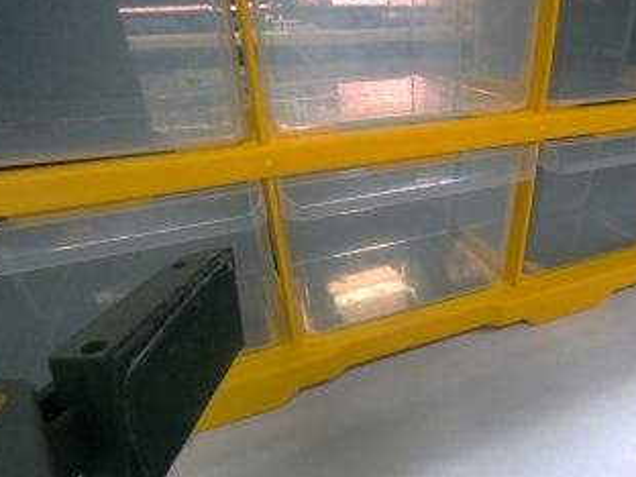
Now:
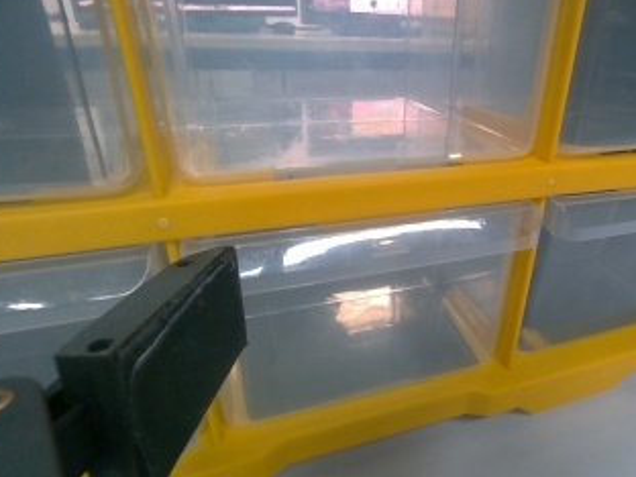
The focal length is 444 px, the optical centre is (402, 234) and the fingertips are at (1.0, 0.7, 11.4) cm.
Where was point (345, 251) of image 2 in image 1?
[390, 185]
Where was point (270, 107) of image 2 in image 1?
[323, 85]
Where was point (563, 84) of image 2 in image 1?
[548, 52]
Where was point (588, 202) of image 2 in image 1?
[572, 144]
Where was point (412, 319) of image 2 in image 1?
[436, 256]
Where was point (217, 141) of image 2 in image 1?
[298, 106]
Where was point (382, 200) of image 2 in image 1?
[415, 146]
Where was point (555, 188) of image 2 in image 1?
[546, 133]
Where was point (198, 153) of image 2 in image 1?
[286, 115]
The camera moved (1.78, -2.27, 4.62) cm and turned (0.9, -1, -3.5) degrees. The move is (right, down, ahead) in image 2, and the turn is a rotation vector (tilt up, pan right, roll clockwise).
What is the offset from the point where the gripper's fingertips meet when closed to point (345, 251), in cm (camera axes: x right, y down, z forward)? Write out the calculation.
Same point in image 1: (390, 185)
Lens distortion: small
Corrected for the turn = (390, 185) rotated by (-0.9, 1, 3.5) degrees = (401, 192)
Disparity in y = 192 - 251 = -59 px
Pixels from centre = 192 - 234 = -42 px
Depth = (focal length * move down - pixels from centre * move ahead) / disparity = (444 * (-2.27) - (-42) * 4.62) / (-59) = (-1007.88 - (-194.04)) / (-59) = -813.84 / (-59) = 13.8 cm
Right of the camera = (x - centre x) * depth / focal length = (345 - 402) * 13.8 / 444 = -1.8 cm
Down from the camera = (y - centre y) * depth / focal length = (251 - 234) * 13.8 / 444 = 0.5 cm
Offset = (right, down, depth) - fingertips = (-1.8, 0.5, 13.8) - (1.0, 0.7, 11.4) = (-2.8, -0.2, 2.4) cm
Between the fingers? no
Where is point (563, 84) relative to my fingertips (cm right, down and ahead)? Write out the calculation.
Same point in image 1: (548, 52)
Lens distortion: small
Corrected for the turn = (548, 52) rotated by (-0.9, 1, 3.5) degrees = (566, 68)
Disparity in y = 68 - 84 = -16 px
Pixels from centre = 68 - 234 = -166 px
Depth = (focal length * move down - pixels from centre * move ahead) / disparity = (444 * (-2.27) - (-166) * 4.62) / (-16) = (-1007.88 - (-766.92)) / (-16) = -240.96 / (-16) = 15.1 cm
Right of the camera = (x - centre x) * depth / focal length = (563 - 402) * 15.1 / 444 = 5.5 cm
Down from the camera = (y - centre y) * depth / focal length = (84 - 234) * 15.1 / 444 = -5.1 cm
Offset = (right, down, depth) - fingertips = (5.5, -5.1, 15.1) - (1.0, 0.7, 11.4) = (4.5, -5.8, 3.7) cm
Between the fingers? no
